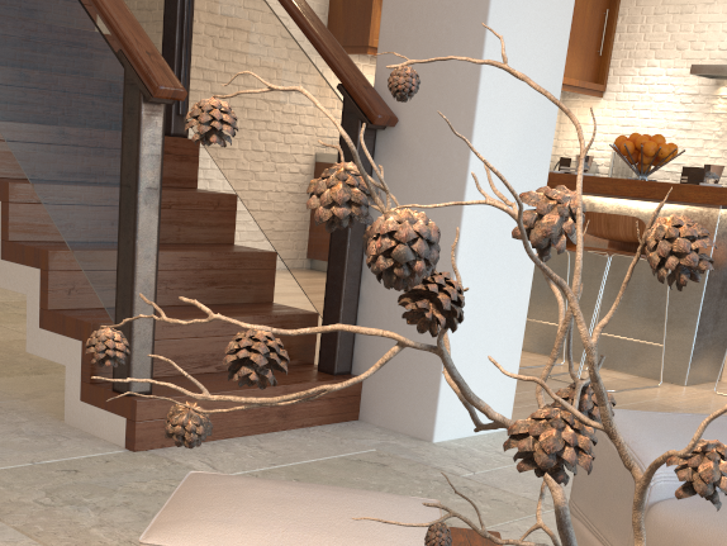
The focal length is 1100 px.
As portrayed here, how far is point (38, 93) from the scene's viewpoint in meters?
3.64

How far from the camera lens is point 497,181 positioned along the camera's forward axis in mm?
3803

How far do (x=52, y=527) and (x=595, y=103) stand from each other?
9.54 meters

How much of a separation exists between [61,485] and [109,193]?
95 centimetres

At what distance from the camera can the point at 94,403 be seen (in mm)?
3399

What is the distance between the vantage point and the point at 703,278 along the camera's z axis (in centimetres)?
538

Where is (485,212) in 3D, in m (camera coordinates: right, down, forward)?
(0.40, -0.19, 3.78)

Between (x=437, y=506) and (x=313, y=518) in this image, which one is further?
(x=313, y=518)

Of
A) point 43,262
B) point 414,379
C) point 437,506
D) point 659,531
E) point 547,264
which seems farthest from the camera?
point 547,264

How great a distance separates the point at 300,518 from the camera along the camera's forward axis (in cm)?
148

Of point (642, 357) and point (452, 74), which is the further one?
point (642, 357)

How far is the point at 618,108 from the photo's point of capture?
11182mm

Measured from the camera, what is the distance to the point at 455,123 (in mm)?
3723

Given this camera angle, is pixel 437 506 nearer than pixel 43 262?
Yes

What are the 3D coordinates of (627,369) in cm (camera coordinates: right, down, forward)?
(131, 48, 563)

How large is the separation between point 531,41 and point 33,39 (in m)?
1.58

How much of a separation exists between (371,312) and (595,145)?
7804 millimetres

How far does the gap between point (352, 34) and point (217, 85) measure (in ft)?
15.2

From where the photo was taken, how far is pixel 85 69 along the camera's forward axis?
346cm

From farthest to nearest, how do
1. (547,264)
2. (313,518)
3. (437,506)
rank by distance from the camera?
(547,264) → (313,518) → (437,506)

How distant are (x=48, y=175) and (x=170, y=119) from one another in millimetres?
1015

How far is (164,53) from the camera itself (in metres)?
4.58

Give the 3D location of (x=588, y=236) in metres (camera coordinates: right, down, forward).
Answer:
(1.12, -0.17, 5.80)
